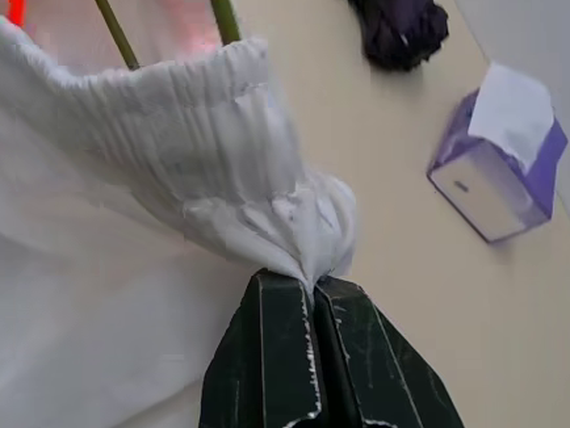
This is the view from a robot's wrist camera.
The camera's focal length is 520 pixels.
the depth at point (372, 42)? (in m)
0.461 m
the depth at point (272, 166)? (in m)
0.084 m
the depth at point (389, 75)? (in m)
0.484 m
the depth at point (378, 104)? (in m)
0.458 m
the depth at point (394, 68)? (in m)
0.492 m
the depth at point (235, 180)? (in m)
0.085 m
